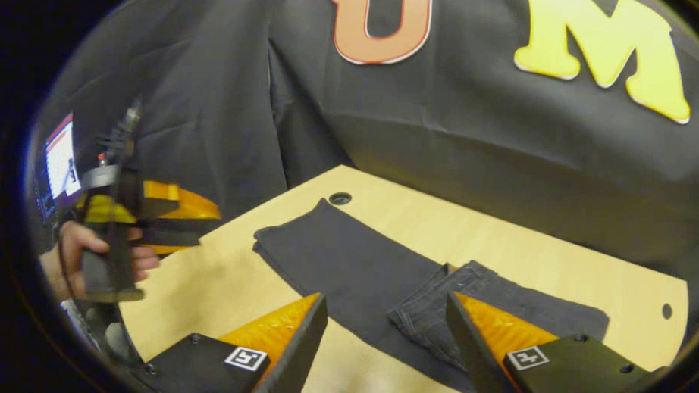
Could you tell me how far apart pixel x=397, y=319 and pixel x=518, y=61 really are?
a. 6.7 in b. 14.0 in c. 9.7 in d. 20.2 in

d

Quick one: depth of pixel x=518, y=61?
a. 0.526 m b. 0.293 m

b

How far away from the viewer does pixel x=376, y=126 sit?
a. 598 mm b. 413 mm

a

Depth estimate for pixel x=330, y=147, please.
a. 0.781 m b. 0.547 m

a

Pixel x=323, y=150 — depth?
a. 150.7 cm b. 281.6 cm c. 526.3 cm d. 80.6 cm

d

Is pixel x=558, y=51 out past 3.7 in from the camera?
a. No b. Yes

b

